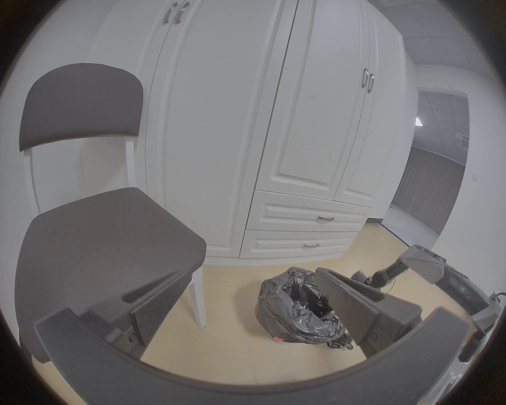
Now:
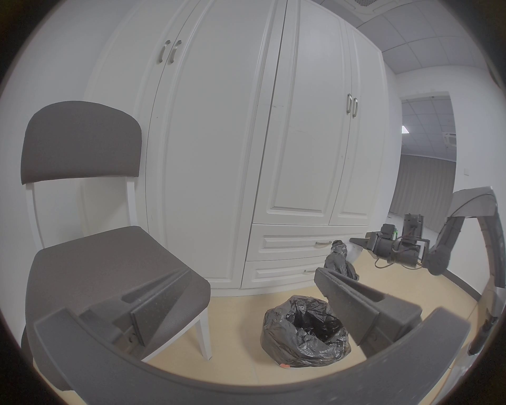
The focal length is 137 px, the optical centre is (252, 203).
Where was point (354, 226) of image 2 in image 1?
[358, 206]
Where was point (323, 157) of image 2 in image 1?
[334, 128]
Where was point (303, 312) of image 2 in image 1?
[300, 284]
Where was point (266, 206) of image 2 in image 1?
[270, 172]
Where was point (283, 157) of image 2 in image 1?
[292, 122]
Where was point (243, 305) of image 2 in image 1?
[241, 274]
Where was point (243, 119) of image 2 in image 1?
[251, 78]
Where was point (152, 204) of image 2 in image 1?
[151, 165]
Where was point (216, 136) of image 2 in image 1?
[222, 94]
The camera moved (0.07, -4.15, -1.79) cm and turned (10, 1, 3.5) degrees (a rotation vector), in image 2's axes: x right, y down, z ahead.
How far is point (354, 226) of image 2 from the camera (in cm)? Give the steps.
In image 1: (358, 206)
Lens distortion: too large to triangulate
Estimated depth ≈ 69.0 cm
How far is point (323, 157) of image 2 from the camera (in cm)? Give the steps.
In image 1: (334, 128)
Lens distortion: too large to triangulate
Estimated depth ≈ 52.1 cm
